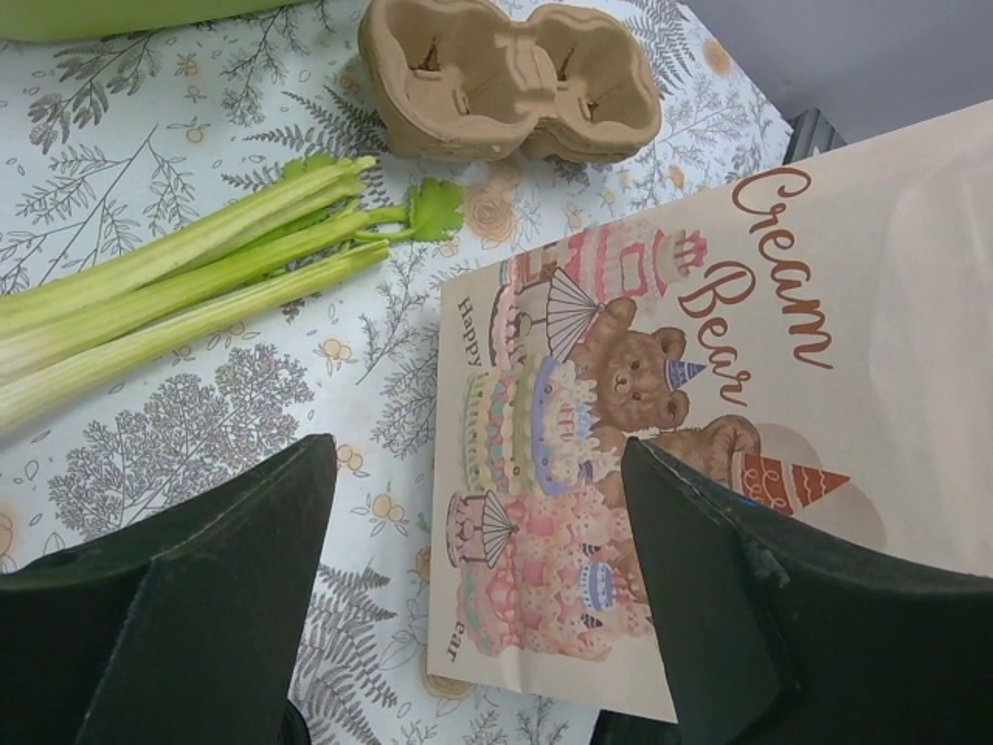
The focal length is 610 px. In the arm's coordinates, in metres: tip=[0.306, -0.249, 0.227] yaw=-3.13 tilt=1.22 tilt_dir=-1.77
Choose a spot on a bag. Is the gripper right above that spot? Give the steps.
Bag: pixel (784, 325)
Where the gripper would land: (288, 508)
Gap right in the image ≈ 0.126 m
Gap up in the image ≈ 0.057 m
Image right, in the arm's axes = (cos(yaw), sin(yaw)) = (cos(-3.13), sin(-3.13)) = (-1.000, -0.012)
Image up, in the arm's axes = (-sin(yaw), cos(yaw)) = (0.012, -1.000)
Move = gap right × image right + gap up × image up = 0.126 × (-1.000, -0.012) + 0.057 × (0.012, -1.000) = (-0.125, -0.059) m
Goal = tip + move = (0.306, -0.249) + (-0.125, -0.059) = (0.181, -0.308) m
Length of the move = √((-0.125)² + (-0.059)²) = 0.138 m
Lined up (within 0.02 m)? 0.138 ≥ 0.02, so no
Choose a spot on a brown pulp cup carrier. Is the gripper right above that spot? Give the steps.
Brown pulp cup carrier: pixel (474, 84)
Where the gripper would land: (288, 508)
Gap right in the image ≈ 0.085 m
Gap up in the image ≈ 0.276 m
Image right, in the arm's axes = (cos(yaw), sin(yaw)) = (cos(-3.13), sin(-3.13)) = (-1.000, -0.012)
Image up, in the arm's axes = (-sin(yaw), cos(yaw)) = (0.012, -1.000)
Move = gap right × image right + gap up × image up = 0.085 × (-1.000, -0.012) + 0.276 × (0.012, -1.000) = (-0.082, -0.277) m
Goal = tip + move = (0.306, -0.249) + (-0.082, -0.277) = (0.224, -0.526) m
Length of the move = √((-0.082)² + (-0.277)²) = 0.289 m
Lined up (within 0.02 m)? 0.289 ≥ 0.02, so no
